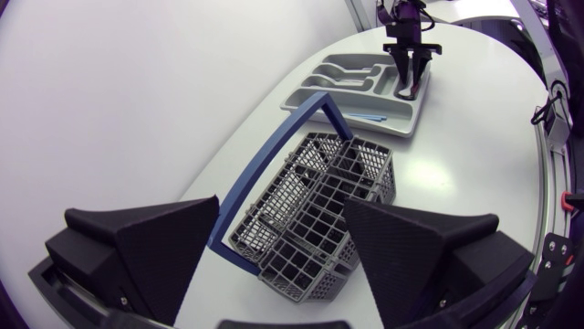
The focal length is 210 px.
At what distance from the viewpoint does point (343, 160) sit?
0.874 feet

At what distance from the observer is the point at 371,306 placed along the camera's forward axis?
212 mm

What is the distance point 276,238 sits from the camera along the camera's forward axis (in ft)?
0.772

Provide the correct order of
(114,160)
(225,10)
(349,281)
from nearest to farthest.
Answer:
(349,281)
(114,160)
(225,10)

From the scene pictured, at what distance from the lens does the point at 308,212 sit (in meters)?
0.242

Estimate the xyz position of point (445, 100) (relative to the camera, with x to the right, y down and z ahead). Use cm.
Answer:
(37.2, -11.0, 35.8)

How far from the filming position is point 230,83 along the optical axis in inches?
27.58

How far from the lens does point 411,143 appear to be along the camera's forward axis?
0.352 m

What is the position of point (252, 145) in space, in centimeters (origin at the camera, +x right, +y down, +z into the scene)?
(-9.4, -1.0, 61.8)

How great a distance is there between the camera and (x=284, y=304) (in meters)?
0.275

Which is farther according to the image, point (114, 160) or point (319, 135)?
point (114, 160)

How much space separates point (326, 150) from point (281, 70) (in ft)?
2.101

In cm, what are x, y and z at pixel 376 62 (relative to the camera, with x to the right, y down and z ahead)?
(28.0, -26.0, 54.1)

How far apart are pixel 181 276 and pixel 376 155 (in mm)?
242

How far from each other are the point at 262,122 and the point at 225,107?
0.150 metres

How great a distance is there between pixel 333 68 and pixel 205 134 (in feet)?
1.570

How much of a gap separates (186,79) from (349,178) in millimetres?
585

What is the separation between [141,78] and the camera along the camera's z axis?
48.9 centimetres

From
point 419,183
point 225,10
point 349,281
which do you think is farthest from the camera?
point 225,10

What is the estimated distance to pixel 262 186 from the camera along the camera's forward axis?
0.486 metres

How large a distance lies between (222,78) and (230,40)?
0.144 m

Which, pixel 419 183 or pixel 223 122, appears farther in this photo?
pixel 223 122

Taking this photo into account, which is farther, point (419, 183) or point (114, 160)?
point (114, 160)
